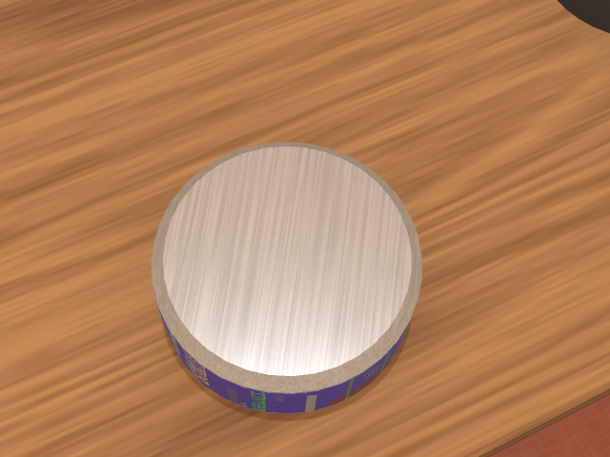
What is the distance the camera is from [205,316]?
0.277 meters

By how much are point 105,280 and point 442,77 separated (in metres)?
0.149

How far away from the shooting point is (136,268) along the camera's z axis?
0.320 metres

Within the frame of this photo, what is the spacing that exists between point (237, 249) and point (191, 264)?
0.049 feet

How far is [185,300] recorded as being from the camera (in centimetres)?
27.9

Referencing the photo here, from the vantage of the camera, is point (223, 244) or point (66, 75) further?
point (66, 75)

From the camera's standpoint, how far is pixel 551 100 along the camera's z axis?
0.354 metres

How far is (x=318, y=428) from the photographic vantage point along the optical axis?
29.9cm

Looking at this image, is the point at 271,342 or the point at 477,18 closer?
the point at 271,342

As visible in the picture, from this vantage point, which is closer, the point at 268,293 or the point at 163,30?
the point at 268,293

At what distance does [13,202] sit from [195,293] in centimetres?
9.1

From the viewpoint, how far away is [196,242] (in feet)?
0.942

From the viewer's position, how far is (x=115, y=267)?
0.320 metres

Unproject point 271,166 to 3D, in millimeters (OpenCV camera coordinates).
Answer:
(-11, -20, 299)

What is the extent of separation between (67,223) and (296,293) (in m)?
0.096

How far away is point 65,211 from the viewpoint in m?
0.328

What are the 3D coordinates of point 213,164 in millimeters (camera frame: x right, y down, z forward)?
(-30, -21, 302)

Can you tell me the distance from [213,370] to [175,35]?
14.8cm

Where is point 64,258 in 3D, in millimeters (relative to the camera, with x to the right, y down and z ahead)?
(-84, 10, 321)

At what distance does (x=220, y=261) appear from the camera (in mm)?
285

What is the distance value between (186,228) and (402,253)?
6.8 cm
